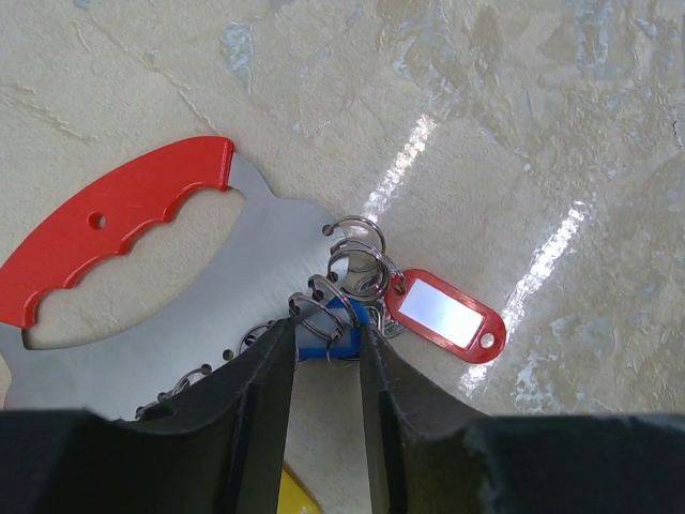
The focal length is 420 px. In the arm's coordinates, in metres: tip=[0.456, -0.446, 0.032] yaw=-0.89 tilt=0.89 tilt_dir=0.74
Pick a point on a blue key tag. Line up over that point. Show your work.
Blue key tag: pixel (326, 335)
Spot straight below the gripper: (329, 326)
Error right in the picture ≈ 0.000 m
Error up in the picture ≈ -0.004 m
Picture right, in the arm's axes = (cos(yaw), sin(yaw)) = (cos(-0.89), sin(-0.89)) = (0.629, -0.777)
Picture up, in the arm's axes = (-sin(yaw), cos(yaw)) = (0.777, 0.629)
Move = error right × picture right + error up × picture up = 0.000 × (0.629, -0.777) + (-0.004) × (0.777, 0.629) = (-0.003, -0.003) m
New position = tip + move = (0.456, -0.446) + (-0.003, -0.003) = (0.453, -0.449) m
Length of the move = √((-0.003)² + (-0.003)²) = 0.004 m
Lined up to begin with (within 0.02 m)? 0.004 < 0.02, so yes
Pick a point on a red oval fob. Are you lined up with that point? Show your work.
Red oval fob: pixel (444, 312)
Spot straight below the gripper: (329, 326)
Error right in the picture ≈ 0.044 m
Error up in the picture ≈ 0.005 m
Picture right, in the arm's axes = (cos(yaw), sin(yaw)) = (cos(-0.89), sin(-0.89)) = (0.629, -0.777)
Picture up, in the arm's axes = (-sin(yaw), cos(yaw)) = (0.777, 0.629)
Move = error right × picture right + error up × picture up = 0.044 × (0.629, -0.777) + 0.005 × (0.777, 0.629) = (0.032, -0.031) m
New position = tip + move = (0.456, -0.446) + (0.032, -0.031) = (0.488, -0.477) m
Length of the move = √(0.032² + (-0.031)²) = 0.045 m
Lined up (within 0.02 m)? 0.045 ≥ 0.02, so no
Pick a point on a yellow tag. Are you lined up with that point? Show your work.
Yellow tag: pixel (294, 498)
Spot straight below the gripper: (329, 326)
Error right in the picture ≈ -0.013 m
Error up in the picture ≈ -0.067 m
Picture right, in the arm's axes = (cos(yaw), sin(yaw)) = (cos(-0.89), sin(-0.89)) = (0.629, -0.777)
Picture up, in the arm's axes = (-sin(yaw), cos(yaw)) = (0.777, 0.629)
Move = error right × picture right + error up × picture up = -0.013 × (0.629, -0.777) + (-0.067) × (0.777, 0.629) = (-0.060, -0.032) m
New position = tip + move = (0.456, -0.446) + (-0.060, -0.032) = (0.396, -0.478) m
Length of the move = √((-0.060)² + (-0.032)²) = 0.068 m
Lined up (within 0.02 m)? 0.068 ≥ 0.02, so no
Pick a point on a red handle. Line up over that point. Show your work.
Red handle: pixel (118, 240)
Spot straight below the gripper: (329, 326)
Error right in the picture ≈ -0.082 m
Error up in the picture ≈ 0.033 m
Picture right, in the arm's axes = (cos(yaw), sin(yaw)) = (cos(-0.89), sin(-0.89)) = (0.629, -0.777)
Picture up, in the arm's axes = (-sin(yaw), cos(yaw)) = (0.777, 0.629)
Move = error right × picture right + error up × picture up = -0.082 × (0.629, -0.777) + 0.033 × (0.777, 0.629) = (-0.026, 0.084) m
New position = tip + move = (0.456, -0.446) + (-0.026, 0.084) = (0.430, -0.362) m
Length of the move = √((-0.026)² + 0.084²) = 0.088 m
Lined up to begin with (within 0.02 m)? 0.088 ≥ 0.02, so no
